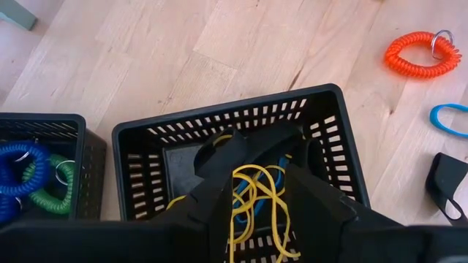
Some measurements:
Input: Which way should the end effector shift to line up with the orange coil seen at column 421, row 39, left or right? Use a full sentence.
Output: To bring the tool in line with the orange coil seen at column 421, row 39, nudge it right.
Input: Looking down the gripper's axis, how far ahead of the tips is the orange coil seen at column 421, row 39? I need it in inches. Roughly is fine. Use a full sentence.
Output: Ignoring sideways offset, the orange coil seen at column 421, row 39 is ahead of the fingertips along the tool axis by 5 in.
